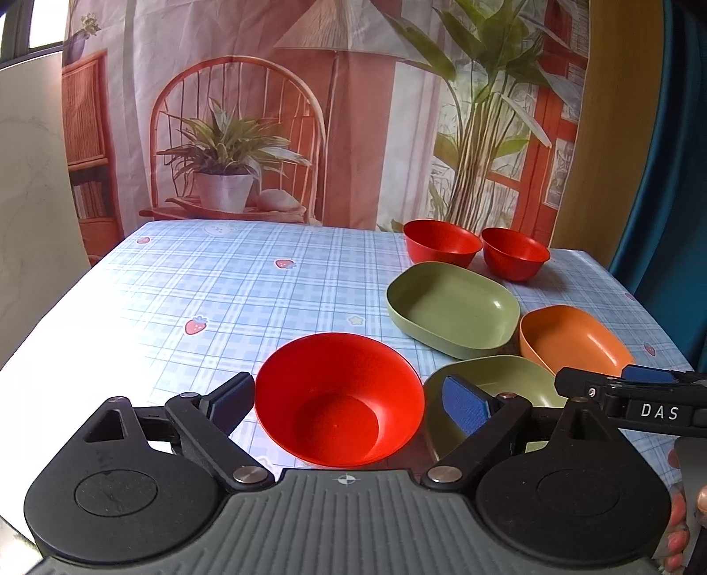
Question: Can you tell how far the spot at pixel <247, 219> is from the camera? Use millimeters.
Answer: Close to 646 mm.

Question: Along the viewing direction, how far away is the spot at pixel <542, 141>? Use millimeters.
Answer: Roughly 494 mm.

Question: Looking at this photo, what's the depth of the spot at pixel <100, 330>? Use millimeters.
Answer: Estimated at 292 mm.

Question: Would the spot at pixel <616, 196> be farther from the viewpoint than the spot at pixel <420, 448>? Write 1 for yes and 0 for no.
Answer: 1

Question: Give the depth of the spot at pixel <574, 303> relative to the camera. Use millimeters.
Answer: I'd say 400 mm.

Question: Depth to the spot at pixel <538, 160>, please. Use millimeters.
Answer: Its depth is about 515 mm.

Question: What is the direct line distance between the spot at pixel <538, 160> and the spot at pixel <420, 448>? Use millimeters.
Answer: Somewhere around 560 mm.

